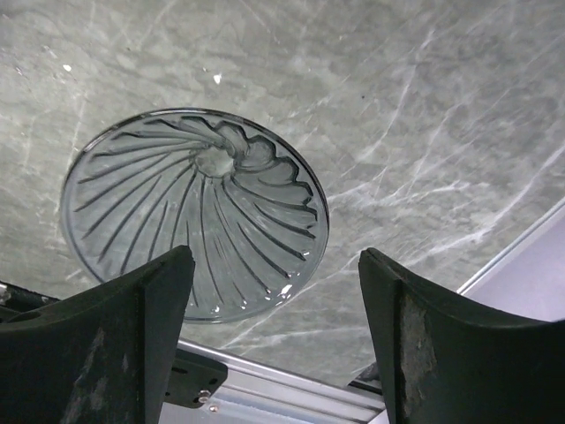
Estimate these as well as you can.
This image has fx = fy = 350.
What's the range from the camera to the point at (538, 190)?
A. 254 millimetres
B. 73 millimetres
C. 111 millimetres
D. 168 millimetres
A
What's the camera depth reading for the point at (457, 367)?
A. 172 millimetres
B. 104 millimetres
C. 63 millimetres
D. 38 millimetres
C
Who is nearer to the camera, the point at (262, 339) or the point at (379, 161)?
A. the point at (379, 161)
B. the point at (262, 339)
A
If I'm looking through this camera, how far away is the point at (40, 80)?
A. 93 millimetres
B. 24 millimetres
C. 185 millimetres
D. 47 millimetres
C
distance from camera to the point at (258, 64)?
A. 357 millimetres
B. 667 millimetres
C. 102 millimetres
D. 191 millimetres
D
